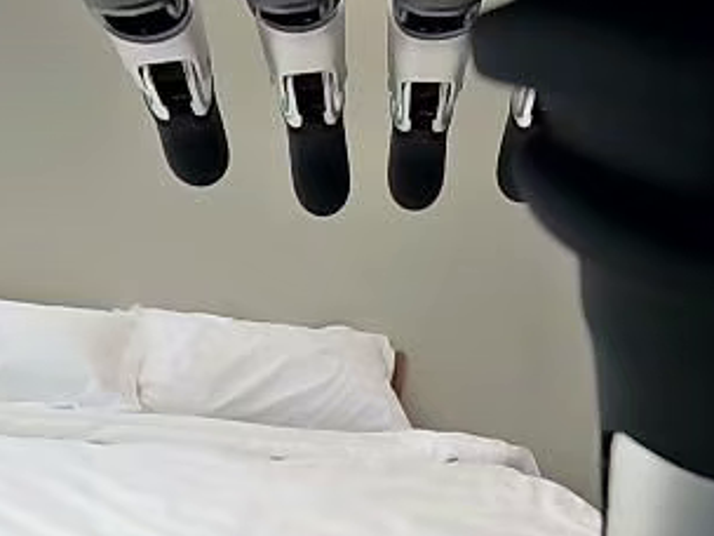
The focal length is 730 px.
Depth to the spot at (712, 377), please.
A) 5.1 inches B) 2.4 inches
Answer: B)
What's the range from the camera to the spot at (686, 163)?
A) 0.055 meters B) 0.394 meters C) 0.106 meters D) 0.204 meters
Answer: A)
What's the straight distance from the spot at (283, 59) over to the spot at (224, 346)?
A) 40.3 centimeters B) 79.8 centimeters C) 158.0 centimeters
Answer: B)
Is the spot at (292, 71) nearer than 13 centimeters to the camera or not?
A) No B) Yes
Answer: A)
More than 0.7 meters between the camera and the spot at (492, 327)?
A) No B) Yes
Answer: B)
